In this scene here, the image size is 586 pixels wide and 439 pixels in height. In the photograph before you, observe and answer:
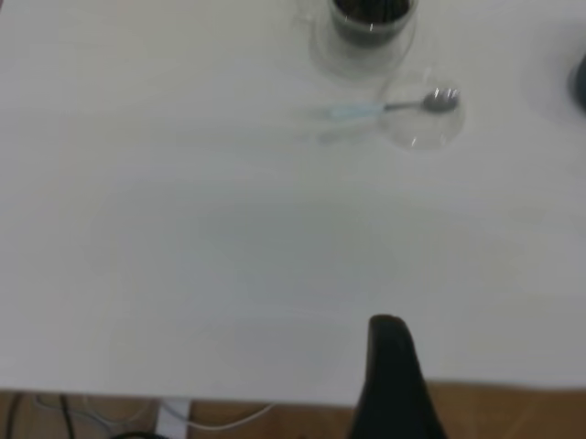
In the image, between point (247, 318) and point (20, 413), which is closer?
point (247, 318)

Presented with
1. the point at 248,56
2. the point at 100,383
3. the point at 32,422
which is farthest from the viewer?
the point at 32,422

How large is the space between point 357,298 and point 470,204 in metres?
0.14

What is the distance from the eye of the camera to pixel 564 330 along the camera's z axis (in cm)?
49.1

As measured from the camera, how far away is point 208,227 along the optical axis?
511mm

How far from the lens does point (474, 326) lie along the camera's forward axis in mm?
488

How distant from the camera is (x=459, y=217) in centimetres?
52.8

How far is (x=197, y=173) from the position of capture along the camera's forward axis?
533mm

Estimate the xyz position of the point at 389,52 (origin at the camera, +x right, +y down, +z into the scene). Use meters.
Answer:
(0.093, -0.180, 0.581)

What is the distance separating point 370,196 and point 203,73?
21.5cm

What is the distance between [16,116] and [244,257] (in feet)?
0.87

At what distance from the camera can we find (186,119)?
0.56 m

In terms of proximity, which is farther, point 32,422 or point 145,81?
point 32,422

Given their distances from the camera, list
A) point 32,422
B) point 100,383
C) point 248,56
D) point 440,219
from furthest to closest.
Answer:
1. point 32,422
2. point 248,56
3. point 440,219
4. point 100,383

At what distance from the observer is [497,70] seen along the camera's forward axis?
598 millimetres

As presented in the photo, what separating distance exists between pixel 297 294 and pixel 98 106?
27.2 centimetres

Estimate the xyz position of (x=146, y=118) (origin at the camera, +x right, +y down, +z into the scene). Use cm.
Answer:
(-15.0, -10.6, 55.3)

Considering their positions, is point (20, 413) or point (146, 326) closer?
point (146, 326)

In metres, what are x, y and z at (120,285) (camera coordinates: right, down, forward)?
(-0.154, 0.051, 0.485)

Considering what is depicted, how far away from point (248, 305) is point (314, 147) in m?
0.17

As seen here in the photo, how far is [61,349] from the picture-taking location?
18.14 inches

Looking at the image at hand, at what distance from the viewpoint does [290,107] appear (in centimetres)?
56.8

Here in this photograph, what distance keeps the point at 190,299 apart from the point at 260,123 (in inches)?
7.51
